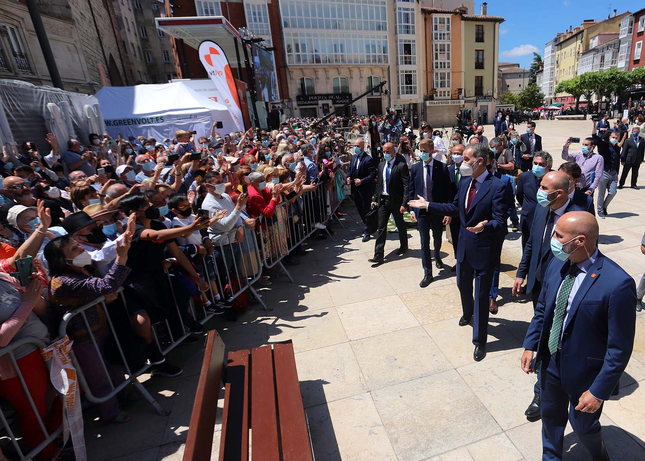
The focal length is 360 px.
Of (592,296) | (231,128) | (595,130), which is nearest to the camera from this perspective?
(592,296)

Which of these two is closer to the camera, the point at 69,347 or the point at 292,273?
the point at 69,347

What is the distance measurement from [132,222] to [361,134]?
1802 cm

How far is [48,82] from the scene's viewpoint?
18.5 metres

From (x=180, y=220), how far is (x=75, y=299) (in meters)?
1.35

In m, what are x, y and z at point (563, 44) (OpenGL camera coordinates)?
(51.70, 39.81, -75.13)

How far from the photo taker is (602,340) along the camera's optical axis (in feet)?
6.51

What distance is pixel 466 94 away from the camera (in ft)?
170

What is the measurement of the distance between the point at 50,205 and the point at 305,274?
368 cm

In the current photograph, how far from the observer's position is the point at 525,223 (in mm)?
4433

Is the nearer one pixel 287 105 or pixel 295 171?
pixel 295 171

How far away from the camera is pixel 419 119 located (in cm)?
4995

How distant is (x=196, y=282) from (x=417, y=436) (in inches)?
103

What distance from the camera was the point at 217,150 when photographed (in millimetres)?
11521

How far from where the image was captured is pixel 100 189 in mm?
5822

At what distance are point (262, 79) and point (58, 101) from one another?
1340 cm

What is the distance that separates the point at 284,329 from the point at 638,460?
3.42 meters

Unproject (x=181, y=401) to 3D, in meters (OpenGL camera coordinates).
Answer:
(-1.36, -1.64, -3.45)

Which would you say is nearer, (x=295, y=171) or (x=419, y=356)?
(x=419, y=356)

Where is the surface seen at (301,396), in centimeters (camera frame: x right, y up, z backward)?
(-16, -127, -272)

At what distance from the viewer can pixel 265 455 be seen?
213cm

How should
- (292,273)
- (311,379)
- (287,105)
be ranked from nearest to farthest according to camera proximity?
(311,379)
(292,273)
(287,105)

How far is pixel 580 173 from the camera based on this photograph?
12.0ft
